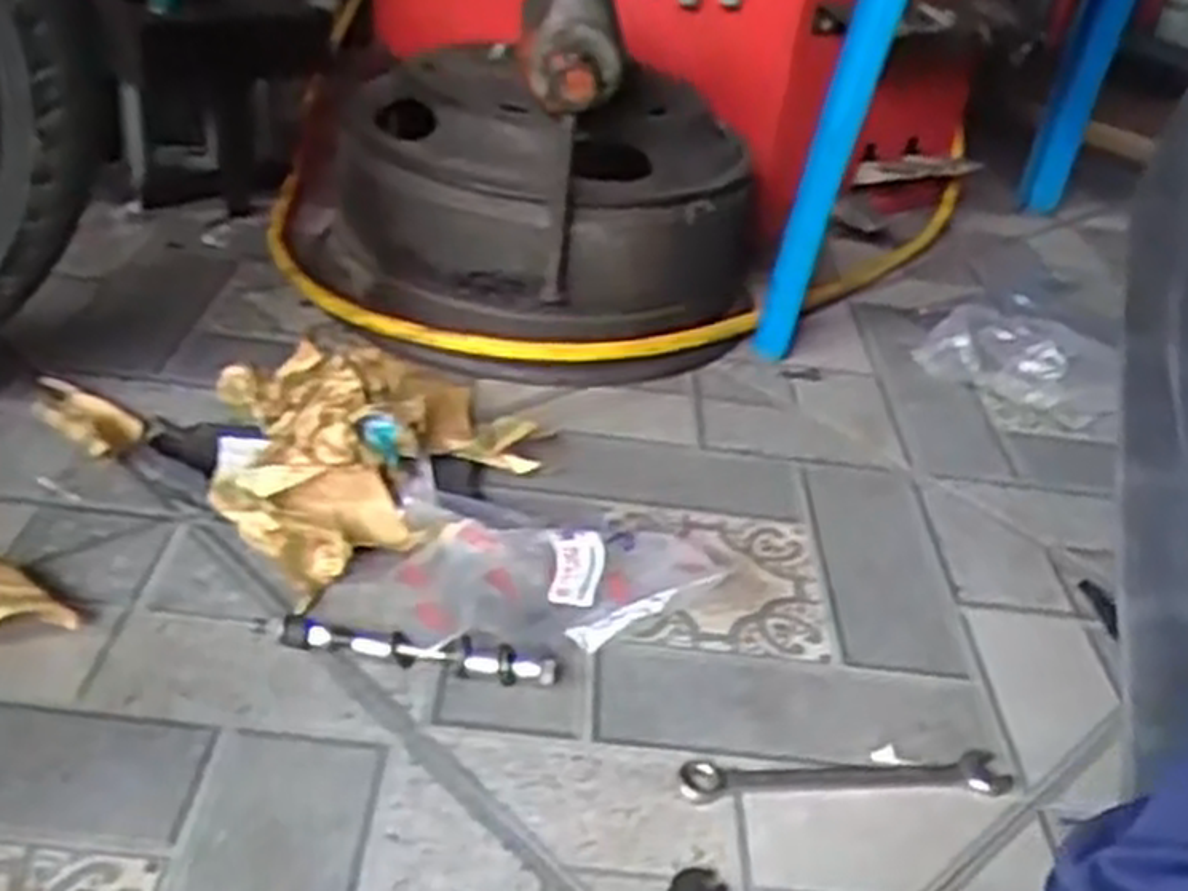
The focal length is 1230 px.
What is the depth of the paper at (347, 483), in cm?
84.1
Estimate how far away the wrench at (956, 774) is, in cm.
69.0
